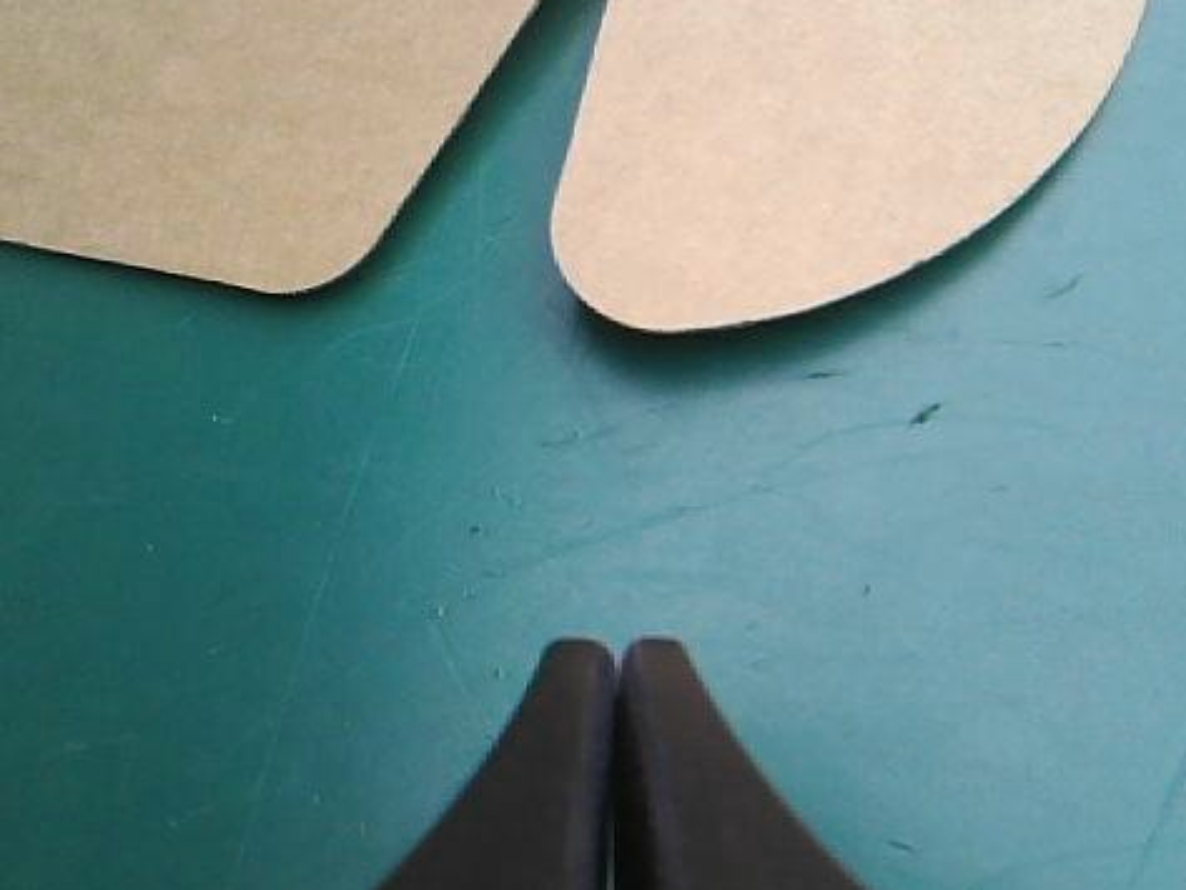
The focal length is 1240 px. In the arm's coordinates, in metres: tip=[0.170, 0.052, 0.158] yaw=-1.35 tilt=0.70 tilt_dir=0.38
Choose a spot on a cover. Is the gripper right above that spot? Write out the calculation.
Cover: at (176, 111)
Where the gripper would land: (668, 766)
Gap right in the picture: about -0.097 m
Gap up in the picture: about 0.122 m
Picture right, in the arm's axes = (cos(yaw), sin(yaw)) = (cos(-1.35), sin(-1.35)) = (0.219, -0.976)
Picture up, in the arm's axes = (-sin(yaw), cos(yaw)) = (0.976, 0.219)
Move = gap right * picture right + gap up * picture up = -0.097 * (0.219, -0.976) + 0.122 * (0.976, 0.219) = (0.098, 0.121) m
New position = tip + move = (0.170, 0.052) + (0.098, 0.121) = (0.268, 0.173) m
Distance to move = sqrt(0.098^2 + 0.121^2) = 0.156 m
Lined up (within 0.02 m)? 0.156 >= 0.02, so no
